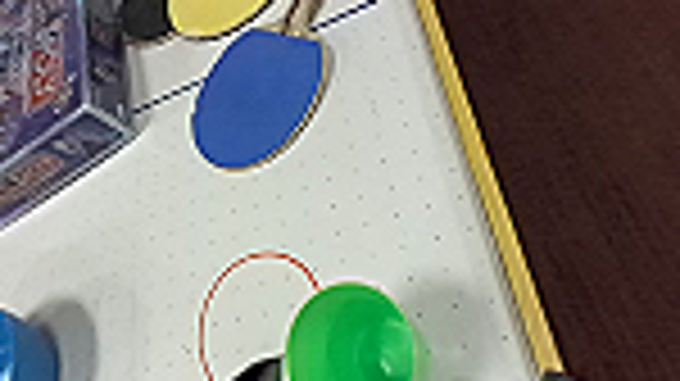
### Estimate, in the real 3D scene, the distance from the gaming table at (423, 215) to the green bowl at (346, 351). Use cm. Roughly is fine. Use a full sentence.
In the real scene, the gaming table at (423, 215) and the green bowl at (346, 351) are separated by 12 centimeters, point to point.

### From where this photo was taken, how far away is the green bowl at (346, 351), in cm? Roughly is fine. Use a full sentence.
The green bowl at (346, 351) is at a depth of 29 centimeters.

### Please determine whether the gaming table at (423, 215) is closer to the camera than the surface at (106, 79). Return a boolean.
true

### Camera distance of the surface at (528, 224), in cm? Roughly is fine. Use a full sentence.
Along the camera's viewing axis, the surface at (528, 224) is 101 centimeters out.

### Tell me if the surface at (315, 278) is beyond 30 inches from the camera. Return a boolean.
false

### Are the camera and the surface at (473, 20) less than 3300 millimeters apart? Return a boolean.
true

